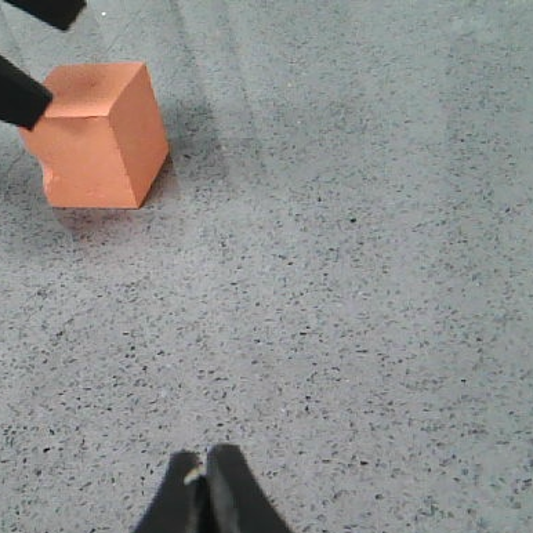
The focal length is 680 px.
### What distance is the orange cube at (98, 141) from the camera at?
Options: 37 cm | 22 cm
37 cm

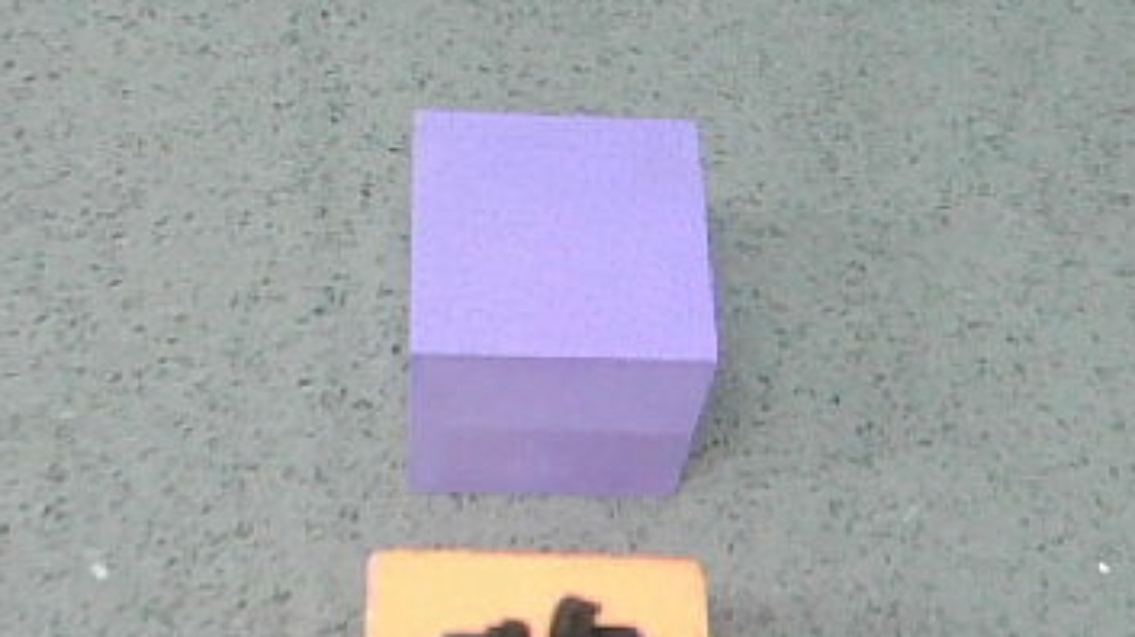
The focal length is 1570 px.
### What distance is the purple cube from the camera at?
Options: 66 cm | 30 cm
30 cm

